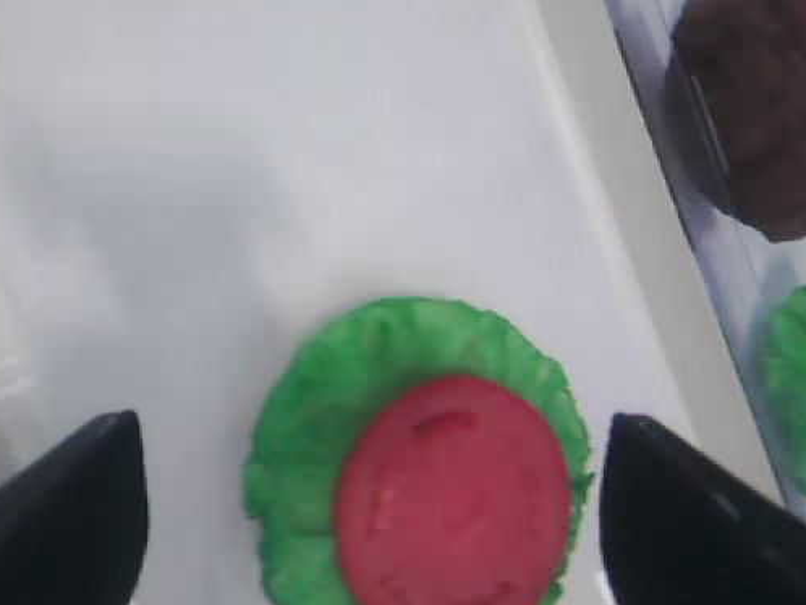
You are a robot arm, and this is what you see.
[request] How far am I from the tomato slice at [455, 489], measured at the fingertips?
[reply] I'd put it at 0.103 meters.
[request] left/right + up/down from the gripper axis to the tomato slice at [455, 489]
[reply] Move the gripper 0.023 meters to the right and 0.066 meters down.
